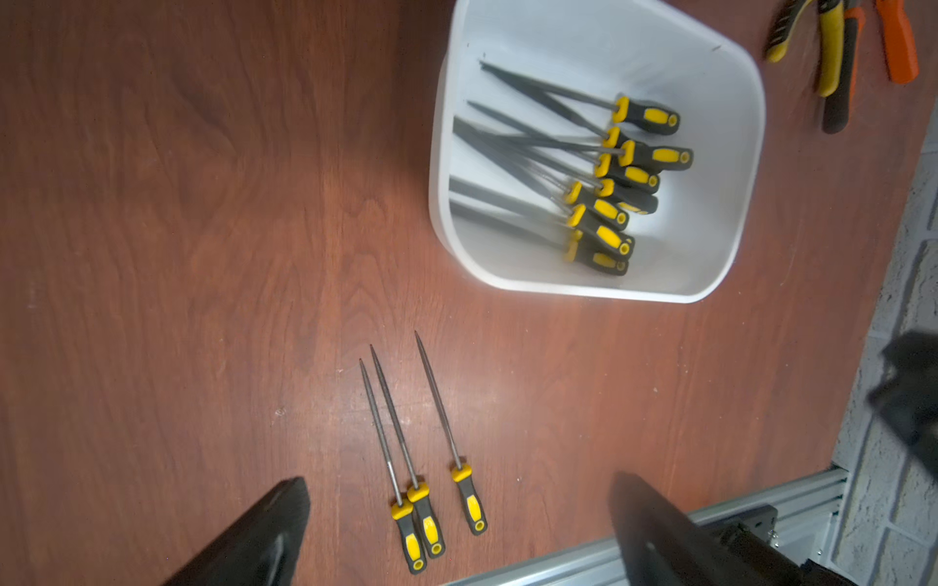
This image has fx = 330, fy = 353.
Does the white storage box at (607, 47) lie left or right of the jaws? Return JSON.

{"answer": "right"}

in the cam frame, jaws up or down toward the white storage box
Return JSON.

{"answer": "up"}

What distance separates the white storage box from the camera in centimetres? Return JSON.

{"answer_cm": 22.6}

